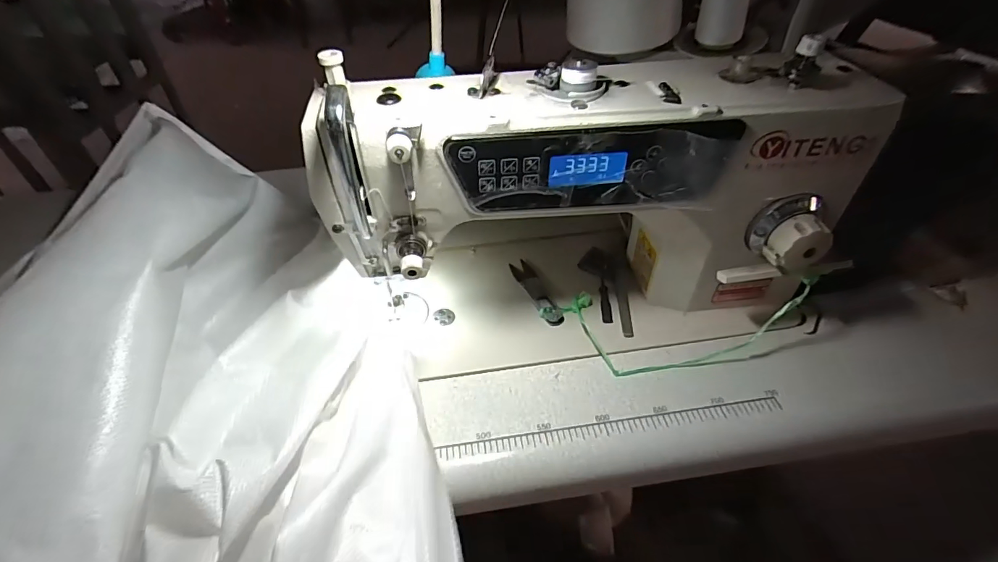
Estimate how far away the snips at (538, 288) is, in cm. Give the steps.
Edges: (520, 260), (562, 323)
Real size ≈ 7.8 cm
Size in pixels = √((562 − 520)² + (323 − 260)²) = 76 px
Focal length ≈ 470 px
Distance = focal length × real size ÷ size in pixels = 470 × 7.8 ÷ 76 = 48.2 cm
